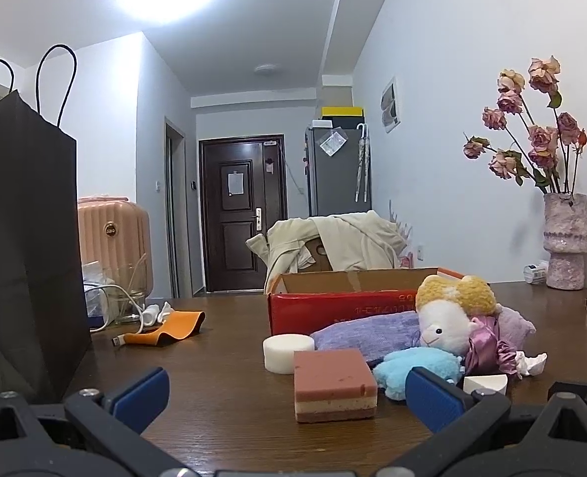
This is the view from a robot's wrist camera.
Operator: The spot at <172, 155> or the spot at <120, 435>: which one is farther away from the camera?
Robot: The spot at <172, 155>.
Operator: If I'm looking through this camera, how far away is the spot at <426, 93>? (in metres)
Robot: About 1.81 metres.
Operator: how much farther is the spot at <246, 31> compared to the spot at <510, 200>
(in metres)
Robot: About 1.92 metres.
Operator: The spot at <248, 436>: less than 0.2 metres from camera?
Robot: No.
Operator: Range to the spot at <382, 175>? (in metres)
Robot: About 2.94 metres.
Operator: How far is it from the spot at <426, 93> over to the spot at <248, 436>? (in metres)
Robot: About 1.97 metres.
